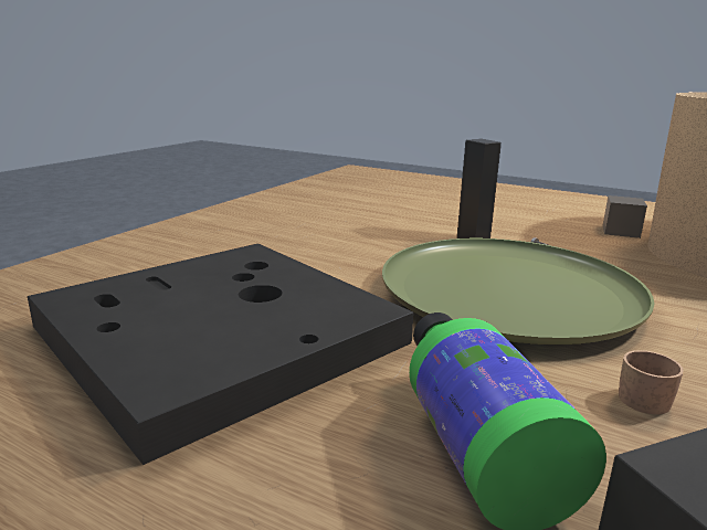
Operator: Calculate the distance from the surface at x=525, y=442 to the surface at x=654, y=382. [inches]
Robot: 5.9 in.
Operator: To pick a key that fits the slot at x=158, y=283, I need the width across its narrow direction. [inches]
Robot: 0.4 in.
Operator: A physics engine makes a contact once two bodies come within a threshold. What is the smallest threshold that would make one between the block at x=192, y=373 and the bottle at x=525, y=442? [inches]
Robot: 1.2 in.
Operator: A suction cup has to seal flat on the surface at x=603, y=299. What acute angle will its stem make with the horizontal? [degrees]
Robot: 90 degrees.
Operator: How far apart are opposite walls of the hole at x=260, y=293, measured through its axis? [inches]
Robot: 1.4 in.
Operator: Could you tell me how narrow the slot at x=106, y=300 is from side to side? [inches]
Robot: 0.5 in.
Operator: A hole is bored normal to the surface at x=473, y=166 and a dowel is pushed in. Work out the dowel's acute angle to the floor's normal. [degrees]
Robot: 90 degrees.
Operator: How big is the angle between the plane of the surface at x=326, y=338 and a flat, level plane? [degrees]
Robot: 0 degrees.
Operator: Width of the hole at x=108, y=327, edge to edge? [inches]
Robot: 0.6 in.
